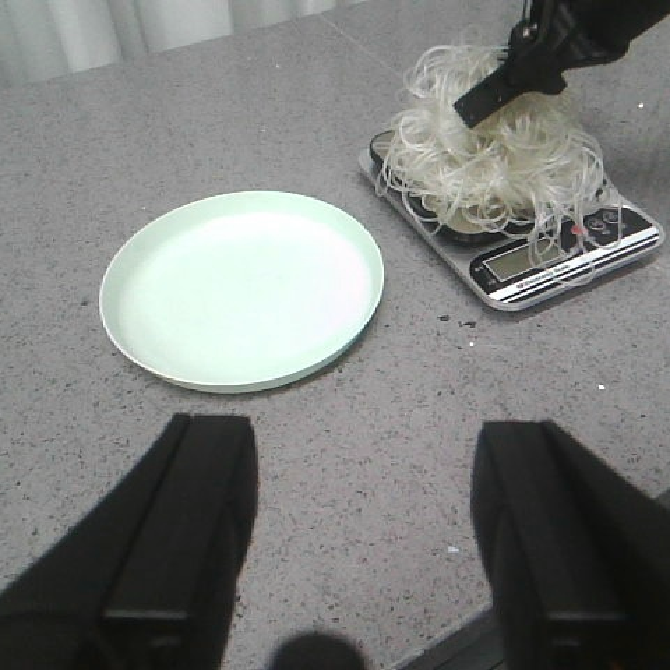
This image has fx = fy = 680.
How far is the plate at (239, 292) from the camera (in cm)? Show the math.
Actual span ≈ 17.8 cm
Edges: (102, 320), (381, 264)
Apparent span = √((381 - 102)² + (320 - 264)²) = 285 px
Depth = focal length × actual span / apparent span = 680 × 17.8 / 285 = 42.5 cm
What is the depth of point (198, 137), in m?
0.607
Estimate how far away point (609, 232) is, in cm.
47.5
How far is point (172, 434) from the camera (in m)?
0.104
